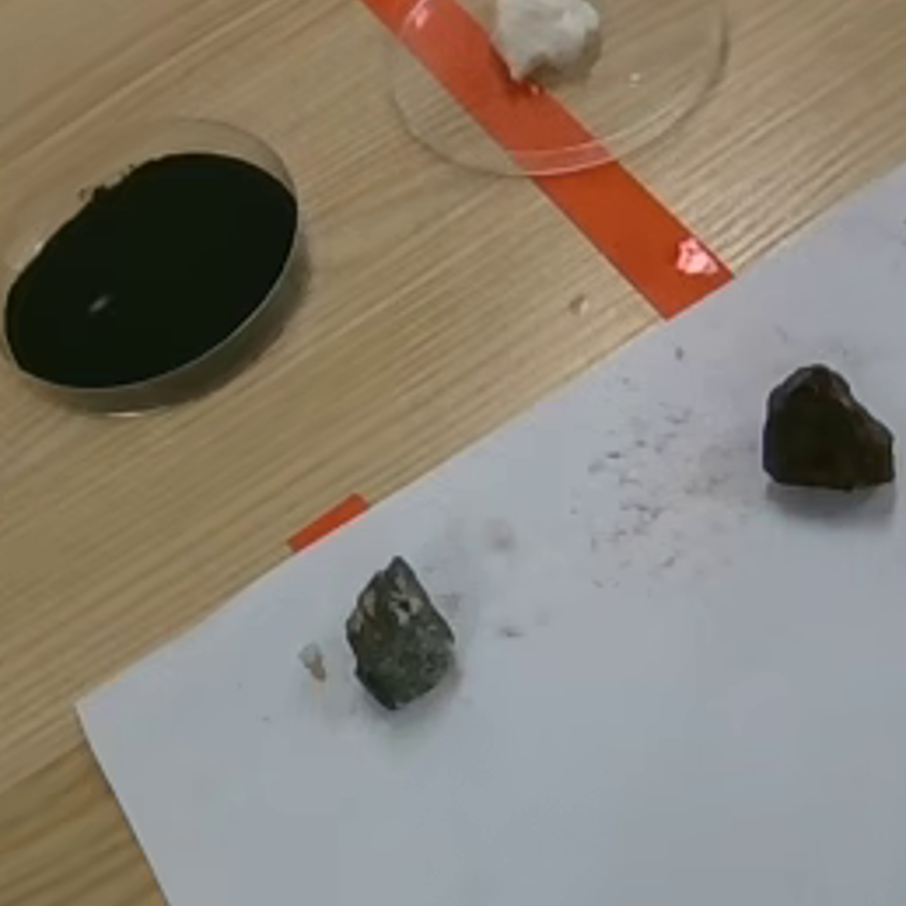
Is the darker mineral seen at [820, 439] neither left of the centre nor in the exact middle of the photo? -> yes
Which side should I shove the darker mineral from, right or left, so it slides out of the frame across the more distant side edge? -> right
